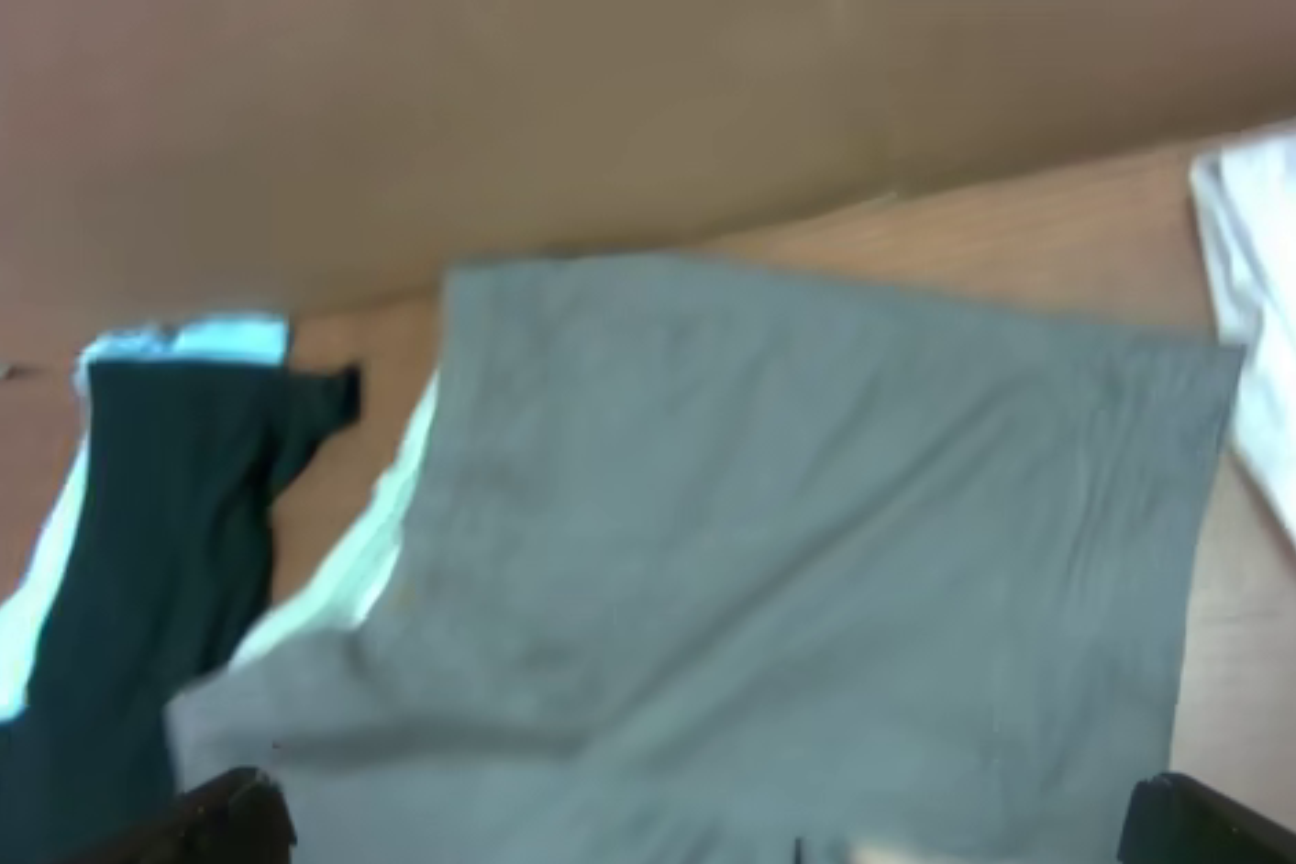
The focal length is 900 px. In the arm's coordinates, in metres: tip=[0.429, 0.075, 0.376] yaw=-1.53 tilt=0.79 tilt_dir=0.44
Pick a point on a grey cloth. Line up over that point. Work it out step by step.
Grey cloth: pixel (771, 631)
Where the gripper would land: (996, 766)
Error right in the picture ≈ -0.116 m
Error up in the picture ≈ 0.073 m
Picture right, in the arm's axes = (cos(yaw), sin(yaw)) = (cos(-1.53), sin(-1.53)) = (0.041, -0.999)
Picture up, in the arm's axes = (-sin(yaw), cos(yaw)) = (0.999, 0.041)
Move = error right * picture right + error up * picture up = -0.116 * (0.041, -0.999) + 0.073 * (0.999, 0.041) = (0.068, 0.119) m
New position = tip + move = (0.429, 0.075) + (0.068, 0.119) = (0.497, 0.194) m
Length of the move = sqrt(0.068^2 + 0.119^2) = 0.137 m
Lined up before the move (within 0.02 m)? 0.137 >= 0.02, so no
